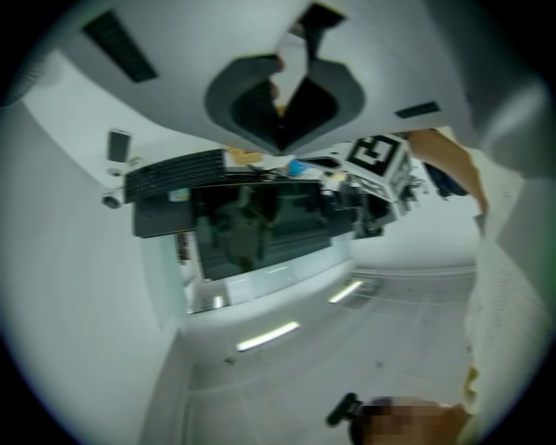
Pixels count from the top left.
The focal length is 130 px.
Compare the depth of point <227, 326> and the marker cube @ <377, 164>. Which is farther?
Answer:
point <227, 326>
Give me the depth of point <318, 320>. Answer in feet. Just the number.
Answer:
9.5
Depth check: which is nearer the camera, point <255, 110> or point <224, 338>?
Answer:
point <255, 110>
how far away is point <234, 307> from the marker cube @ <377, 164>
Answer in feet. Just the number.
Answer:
10.5
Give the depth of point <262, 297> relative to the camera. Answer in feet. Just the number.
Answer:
8.9
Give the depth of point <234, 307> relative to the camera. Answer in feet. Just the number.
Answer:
8.0
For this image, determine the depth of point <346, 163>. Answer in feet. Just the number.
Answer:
0.5
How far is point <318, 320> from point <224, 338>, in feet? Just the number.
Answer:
7.7
